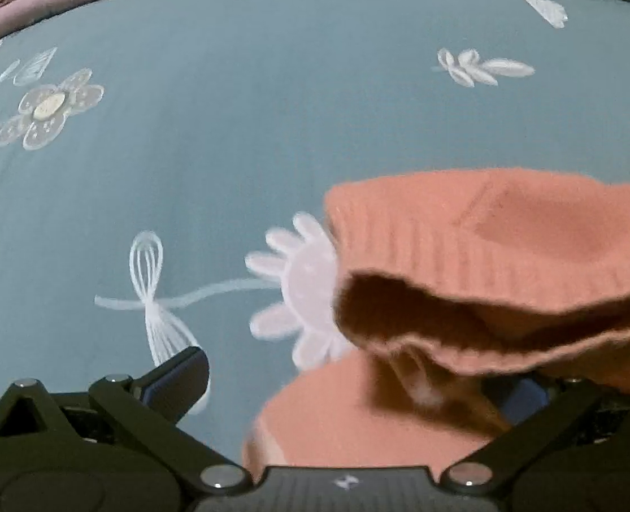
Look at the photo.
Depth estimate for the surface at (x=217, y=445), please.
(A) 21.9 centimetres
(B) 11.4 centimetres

(A) 21.9 centimetres

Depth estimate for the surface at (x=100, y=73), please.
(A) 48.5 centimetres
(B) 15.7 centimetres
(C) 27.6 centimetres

(A) 48.5 centimetres

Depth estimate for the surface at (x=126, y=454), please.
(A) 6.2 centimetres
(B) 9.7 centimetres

(A) 6.2 centimetres

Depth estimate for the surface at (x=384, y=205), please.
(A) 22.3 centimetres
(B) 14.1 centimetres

(B) 14.1 centimetres

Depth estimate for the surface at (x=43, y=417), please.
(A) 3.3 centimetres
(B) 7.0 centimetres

(B) 7.0 centimetres

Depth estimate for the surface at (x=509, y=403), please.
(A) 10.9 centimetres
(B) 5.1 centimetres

(A) 10.9 centimetres

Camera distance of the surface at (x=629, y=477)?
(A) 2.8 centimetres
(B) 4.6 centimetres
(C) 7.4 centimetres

(B) 4.6 centimetres

